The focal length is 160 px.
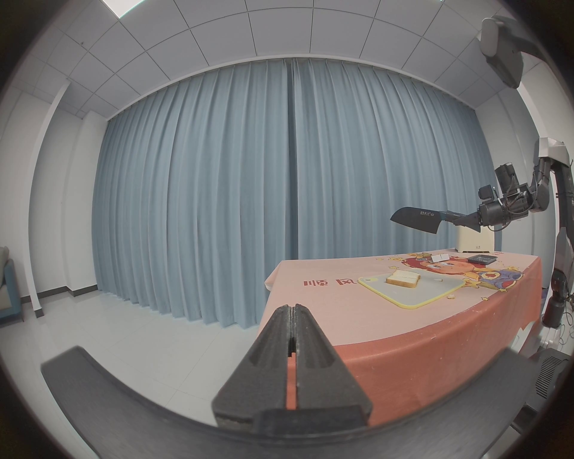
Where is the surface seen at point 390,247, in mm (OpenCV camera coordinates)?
(894, 161, 1171)

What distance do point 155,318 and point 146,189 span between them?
1.36 meters

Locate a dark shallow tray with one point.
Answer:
(482, 258)

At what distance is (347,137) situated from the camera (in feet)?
3.92

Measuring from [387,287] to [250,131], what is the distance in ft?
4.91

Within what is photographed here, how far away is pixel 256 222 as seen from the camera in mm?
1218

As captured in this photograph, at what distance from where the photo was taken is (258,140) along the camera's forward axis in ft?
3.99

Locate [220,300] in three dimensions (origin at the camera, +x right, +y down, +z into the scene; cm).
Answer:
(-59.5, 64.9, 124.5)

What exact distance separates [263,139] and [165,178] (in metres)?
1.05

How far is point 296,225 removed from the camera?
1.19 meters

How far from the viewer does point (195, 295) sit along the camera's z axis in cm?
128.3

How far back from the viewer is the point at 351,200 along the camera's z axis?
1.20 metres

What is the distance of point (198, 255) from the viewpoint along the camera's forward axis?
48.85 inches

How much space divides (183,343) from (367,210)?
187.4 cm

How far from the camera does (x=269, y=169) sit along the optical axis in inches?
47.76
